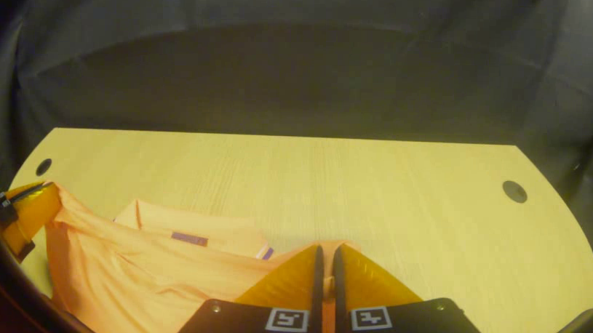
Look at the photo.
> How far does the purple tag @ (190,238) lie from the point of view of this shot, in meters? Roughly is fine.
0.21 meters
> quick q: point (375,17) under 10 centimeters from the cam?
no
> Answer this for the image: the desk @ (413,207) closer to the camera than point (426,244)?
no
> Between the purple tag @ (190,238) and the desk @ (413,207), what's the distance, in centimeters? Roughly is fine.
24 centimeters
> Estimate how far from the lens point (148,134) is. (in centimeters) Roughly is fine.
32 centimeters
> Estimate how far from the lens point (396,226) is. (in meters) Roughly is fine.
0.21 meters
